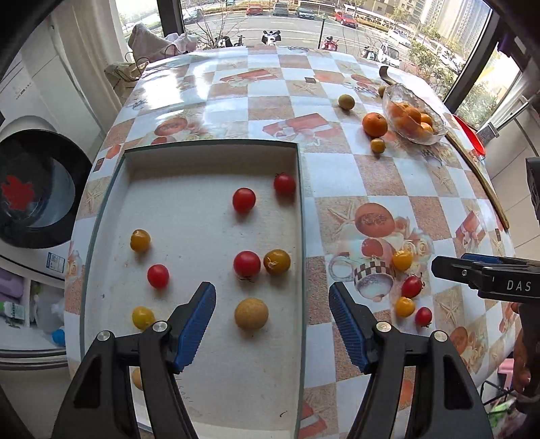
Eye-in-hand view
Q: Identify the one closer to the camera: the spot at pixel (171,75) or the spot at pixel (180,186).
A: The spot at pixel (180,186)
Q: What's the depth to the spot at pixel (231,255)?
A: Approx. 0.187m
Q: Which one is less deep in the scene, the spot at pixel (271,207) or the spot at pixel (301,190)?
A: The spot at pixel (301,190)
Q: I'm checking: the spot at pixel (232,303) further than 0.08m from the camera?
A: Yes
